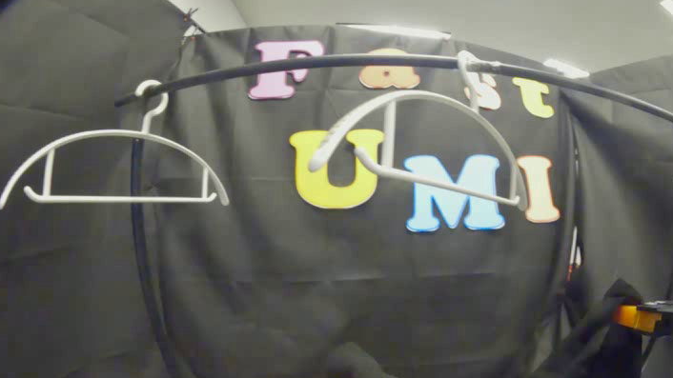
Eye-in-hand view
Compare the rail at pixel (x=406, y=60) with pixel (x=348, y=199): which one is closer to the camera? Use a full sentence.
Of the two, the rail at pixel (x=406, y=60) and pixel (x=348, y=199), the one nearest the camera is the rail at pixel (x=406, y=60).
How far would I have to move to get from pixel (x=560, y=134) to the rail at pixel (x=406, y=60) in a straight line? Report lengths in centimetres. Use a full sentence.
A straight line from pixel (x=560, y=134) to the rail at pixel (x=406, y=60) would be 112.4 centimetres long.
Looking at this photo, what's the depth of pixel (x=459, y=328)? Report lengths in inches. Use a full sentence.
The distance between the lens and pixel (x=459, y=328) is 38.9 inches.
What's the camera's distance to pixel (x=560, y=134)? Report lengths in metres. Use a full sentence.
The camera sees pixel (x=560, y=134) at a depth of 1.033 metres.
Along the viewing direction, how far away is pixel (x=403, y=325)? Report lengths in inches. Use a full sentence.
Along the camera's viewing axis, pixel (x=403, y=325) is 38.9 inches out.
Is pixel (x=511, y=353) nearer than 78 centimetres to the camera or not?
Nope.
